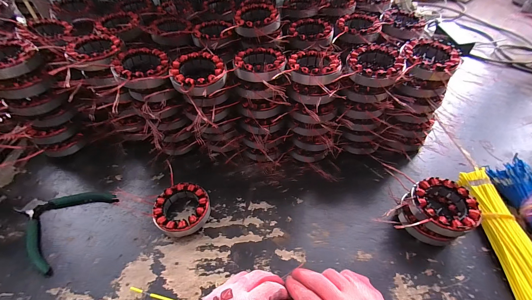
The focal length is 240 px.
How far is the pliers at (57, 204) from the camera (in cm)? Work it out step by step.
Edges: (26, 225), (119, 200)
Actual span across the line of sight ≈ 15.9 cm
Span in pixels = √((119 − 26)² + (225 − 200)²) = 96 px
Depth = focal length × actual span / span in pixels = 240 × 15.9 / 96 = 39.8 cm
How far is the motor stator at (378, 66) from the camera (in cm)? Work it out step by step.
Edges: (346, 63), (404, 64)
Actual span across the line of sight ≈ 9.4 cm
Span in pixels = √((404 − 346)² + (64 − 63)²) = 58 px
Depth = focal length × actual span / span in pixels = 240 × 9.4 / 58 = 38.9 cm
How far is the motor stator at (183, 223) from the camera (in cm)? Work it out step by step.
Edges: (152, 209), (210, 209)
Actual span across the line of sight ≈ 9.6 cm
Span in pixels = 210 − 152 = 58 px
Depth = focal length × actual span / span in pixels = 240 × 9.6 / 58 = 39.7 cm
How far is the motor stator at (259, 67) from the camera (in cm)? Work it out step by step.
Edges: (233, 63), (286, 63)
Actual span across the line of sight ≈ 8.6 cm
Span in pixels = 286 − 233 = 53 px
Depth = focal length × actual span / span in pixels = 240 × 8.6 / 53 = 38.9 cm
